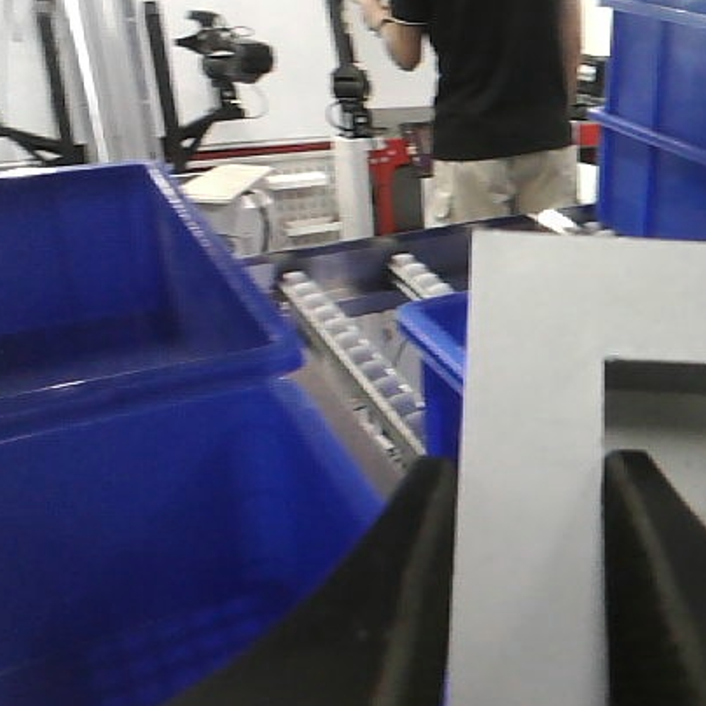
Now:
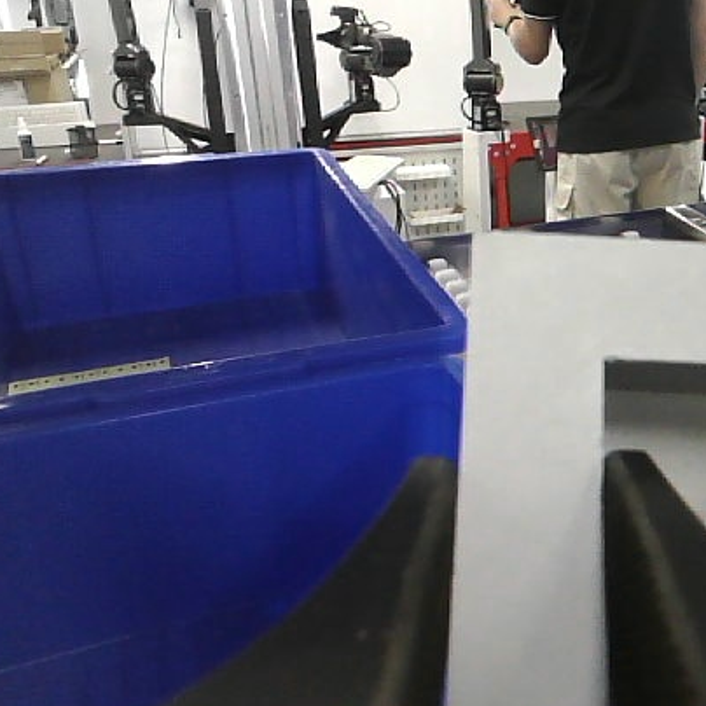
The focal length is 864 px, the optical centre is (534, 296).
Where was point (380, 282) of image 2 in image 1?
[214, 300]
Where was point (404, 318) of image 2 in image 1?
[238, 338]
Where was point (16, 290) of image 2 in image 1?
out of view
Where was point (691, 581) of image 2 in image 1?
on the gripper
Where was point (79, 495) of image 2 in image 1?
out of view
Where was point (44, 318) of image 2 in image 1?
out of view
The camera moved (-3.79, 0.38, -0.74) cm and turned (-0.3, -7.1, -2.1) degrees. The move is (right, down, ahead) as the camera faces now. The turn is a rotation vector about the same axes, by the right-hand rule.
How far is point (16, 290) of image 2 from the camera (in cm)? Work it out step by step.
Match in image 1: out of view, so can't triangulate
Depth by eye ≈ 88.3 cm
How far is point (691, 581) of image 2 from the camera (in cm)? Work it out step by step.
Match in image 1: it moves with the camera, so can't triangulate
Depth by eye ≈ 8.5 cm
